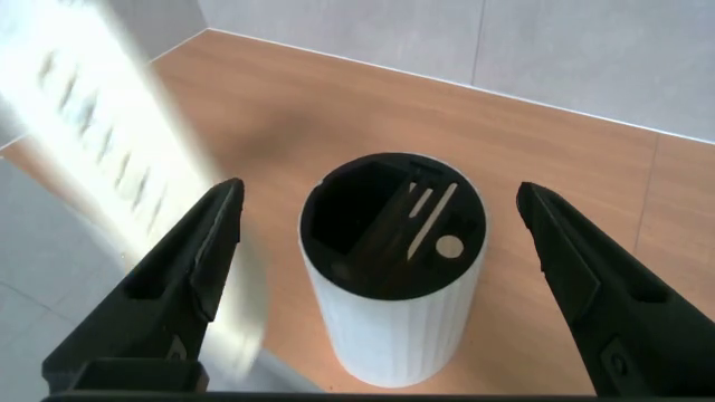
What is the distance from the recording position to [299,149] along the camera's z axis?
0.700 metres

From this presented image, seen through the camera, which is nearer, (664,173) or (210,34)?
(664,173)

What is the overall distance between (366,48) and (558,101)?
39.5 centimetres

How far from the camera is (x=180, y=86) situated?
2.938ft

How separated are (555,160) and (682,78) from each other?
19.3 centimetres

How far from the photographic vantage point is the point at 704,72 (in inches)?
19.68

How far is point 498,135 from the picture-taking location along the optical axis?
65.5 centimetres

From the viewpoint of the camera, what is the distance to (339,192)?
1.060 ft

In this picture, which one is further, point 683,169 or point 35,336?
point 35,336

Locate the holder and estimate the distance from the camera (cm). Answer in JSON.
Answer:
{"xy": [391, 279], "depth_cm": 26.1}

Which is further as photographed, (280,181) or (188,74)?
(188,74)

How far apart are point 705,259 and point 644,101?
0.253 metres

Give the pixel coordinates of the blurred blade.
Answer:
(123, 145)

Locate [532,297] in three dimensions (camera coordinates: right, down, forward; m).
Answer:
(0.215, 0.117, 0.442)

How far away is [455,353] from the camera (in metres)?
0.402

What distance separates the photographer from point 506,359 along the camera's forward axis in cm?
39.7

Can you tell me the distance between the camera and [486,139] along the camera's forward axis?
0.652 m

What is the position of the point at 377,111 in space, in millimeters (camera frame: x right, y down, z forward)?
(44, -183, 743)

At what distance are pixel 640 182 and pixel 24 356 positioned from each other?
1512mm
